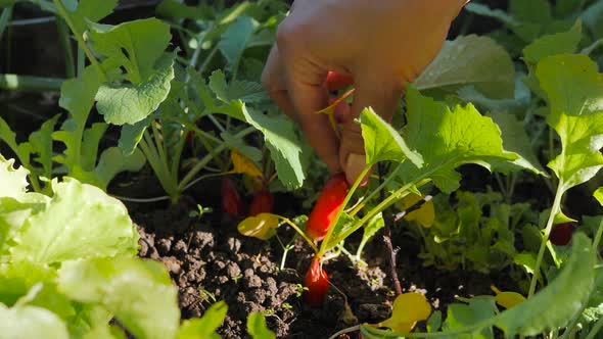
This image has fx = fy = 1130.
Operator: How long is the yellowing leaf seen at x=408, y=312 from one end to the other?
1) 1.6 centimeters 2) 2.9 centimeters 3) 0.9 centimeters
Robot: 2
Operator: How far away does the green stem seen at x=546, y=238 sit from the point where this was shot?
1) 63.1 centimeters 2) 114.8 centimeters
Robot: 1
Operator: Give the depth of the yellowing leaf seen at x=408, y=312 relative to the camera.
1) 43.3 centimeters 2) 30.7 centimeters 3) 86.1 centimeters 4) 61.0 centimeters
Robot: 4
Operator: Which is the closer of the two, the red radish seen at x=327, y=206 or the green leaf seen at x=76, y=227?
1) the green leaf 2) the red radish
Robot: 1
